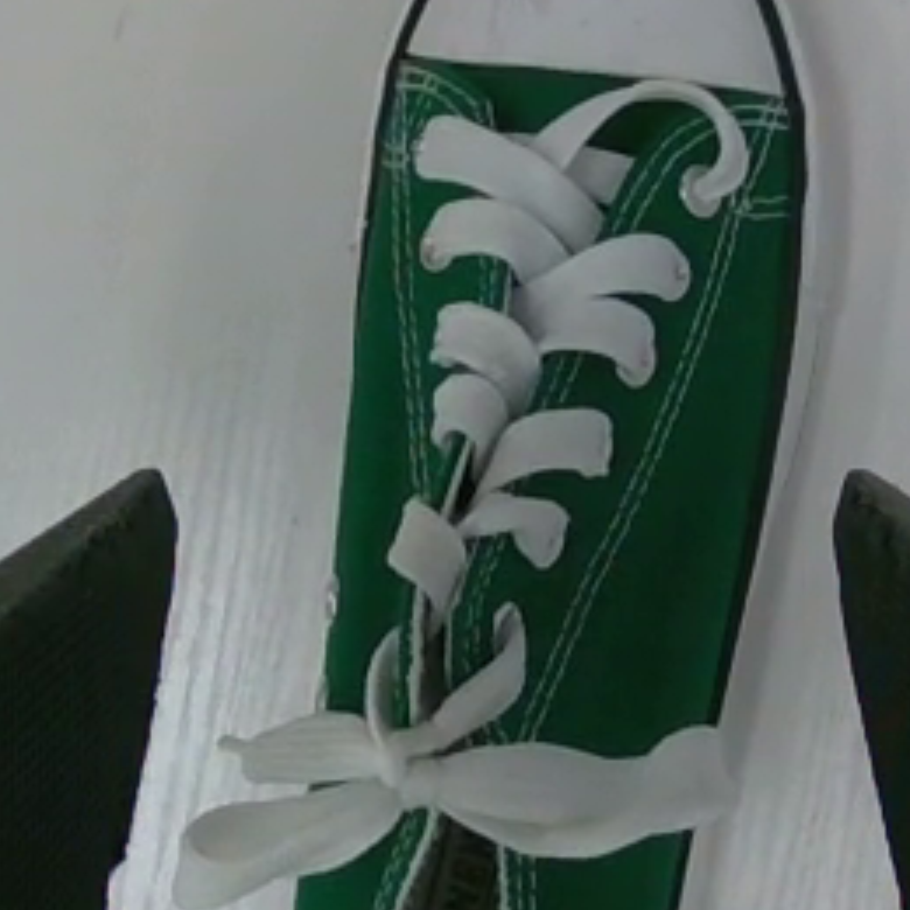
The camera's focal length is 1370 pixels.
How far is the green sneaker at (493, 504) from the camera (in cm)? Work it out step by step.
Physical size ~ 7.4 cm
Endpoints: (343, 464), (749, 572)
Size in the image = sqrt((749 - 343)**2 + (572 - 464)**2) = 420 px
Depth = focal length * physical size / size in the image = 1370 * 7.4 / 420 = 24.1 cm
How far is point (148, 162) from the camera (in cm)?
29.6
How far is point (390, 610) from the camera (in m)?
0.214
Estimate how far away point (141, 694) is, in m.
0.136
